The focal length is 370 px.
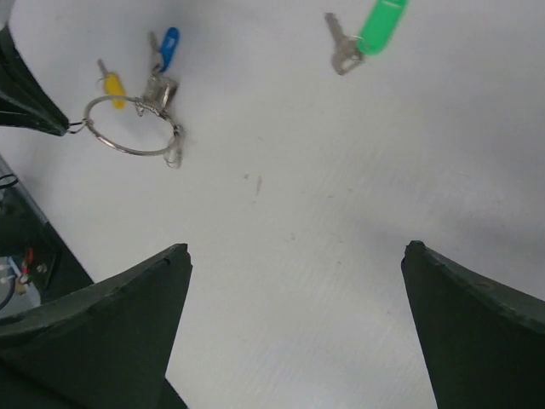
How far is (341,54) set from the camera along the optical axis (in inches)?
10.90

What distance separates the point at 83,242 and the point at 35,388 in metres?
0.48

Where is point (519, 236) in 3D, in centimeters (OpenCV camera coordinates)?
(14.7, 1.9, 20.6)

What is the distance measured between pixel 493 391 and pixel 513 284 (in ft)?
0.53

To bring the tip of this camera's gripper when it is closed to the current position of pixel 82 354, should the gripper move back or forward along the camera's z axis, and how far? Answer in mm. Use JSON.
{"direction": "back", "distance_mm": 71}

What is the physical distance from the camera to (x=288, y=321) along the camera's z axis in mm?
301

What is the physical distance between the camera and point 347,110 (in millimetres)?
274

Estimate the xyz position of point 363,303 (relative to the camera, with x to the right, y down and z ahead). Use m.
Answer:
(0.066, 0.072, 0.263)

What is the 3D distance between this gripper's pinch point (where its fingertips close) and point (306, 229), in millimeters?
145

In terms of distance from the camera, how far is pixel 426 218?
23.8cm

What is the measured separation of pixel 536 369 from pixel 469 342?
2.6cm

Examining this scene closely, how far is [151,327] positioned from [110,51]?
17.69 inches

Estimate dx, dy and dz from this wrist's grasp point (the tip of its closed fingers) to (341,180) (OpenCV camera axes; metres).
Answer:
(0.043, -0.037, 0.127)

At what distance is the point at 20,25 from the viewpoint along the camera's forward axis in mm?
623

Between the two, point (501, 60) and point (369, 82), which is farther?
point (369, 82)

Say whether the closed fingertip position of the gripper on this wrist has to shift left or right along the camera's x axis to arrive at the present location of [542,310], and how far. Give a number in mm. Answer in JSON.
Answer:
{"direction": "right", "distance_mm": 49}

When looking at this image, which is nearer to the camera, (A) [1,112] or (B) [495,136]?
(B) [495,136]

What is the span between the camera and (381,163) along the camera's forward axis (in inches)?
10.13

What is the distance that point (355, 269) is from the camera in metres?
0.27

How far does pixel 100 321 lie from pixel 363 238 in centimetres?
20.8

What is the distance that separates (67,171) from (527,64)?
535 mm

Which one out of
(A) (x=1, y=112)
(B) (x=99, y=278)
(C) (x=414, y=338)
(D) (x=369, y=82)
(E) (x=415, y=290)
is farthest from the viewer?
(B) (x=99, y=278)

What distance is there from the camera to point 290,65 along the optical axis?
30.6 cm

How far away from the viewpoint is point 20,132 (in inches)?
24.21

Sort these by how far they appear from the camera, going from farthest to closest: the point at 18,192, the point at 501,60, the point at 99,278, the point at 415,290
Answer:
1. the point at 18,192
2. the point at 99,278
3. the point at 501,60
4. the point at 415,290

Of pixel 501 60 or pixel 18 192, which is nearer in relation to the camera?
pixel 501 60

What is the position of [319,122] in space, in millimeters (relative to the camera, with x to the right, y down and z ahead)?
(38, -65, 288)
